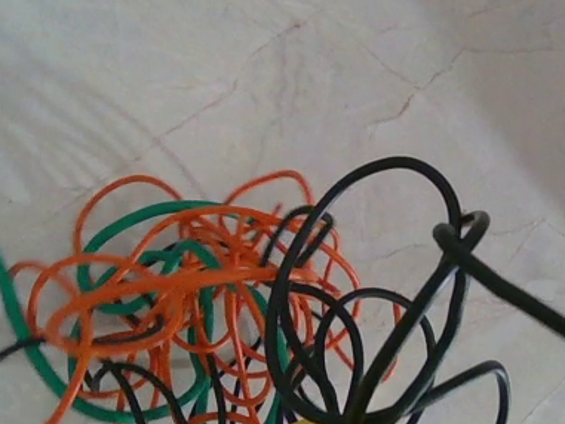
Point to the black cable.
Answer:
(372, 255)

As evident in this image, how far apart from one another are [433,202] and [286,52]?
0.271 feet

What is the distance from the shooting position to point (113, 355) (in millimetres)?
164

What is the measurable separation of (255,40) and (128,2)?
0.043 meters

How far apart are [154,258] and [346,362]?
76 millimetres

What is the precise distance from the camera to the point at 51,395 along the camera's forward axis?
164 mm

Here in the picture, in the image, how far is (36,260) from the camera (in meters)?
0.168

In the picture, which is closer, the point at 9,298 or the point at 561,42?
the point at 9,298

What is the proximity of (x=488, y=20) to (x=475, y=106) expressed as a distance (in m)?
0.044

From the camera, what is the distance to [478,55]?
256 mm

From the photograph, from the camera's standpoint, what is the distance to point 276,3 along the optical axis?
0.702ft

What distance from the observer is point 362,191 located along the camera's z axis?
0.715ft

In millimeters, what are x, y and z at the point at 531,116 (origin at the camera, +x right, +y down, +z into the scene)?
(118, -45, 266)

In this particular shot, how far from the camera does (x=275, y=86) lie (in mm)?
209

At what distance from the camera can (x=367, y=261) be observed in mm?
215

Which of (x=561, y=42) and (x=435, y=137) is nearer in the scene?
(x=435, y=137)

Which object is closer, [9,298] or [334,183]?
[9,298]

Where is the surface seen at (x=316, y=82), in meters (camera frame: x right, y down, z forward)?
(0.013, -0.048, 0.216)
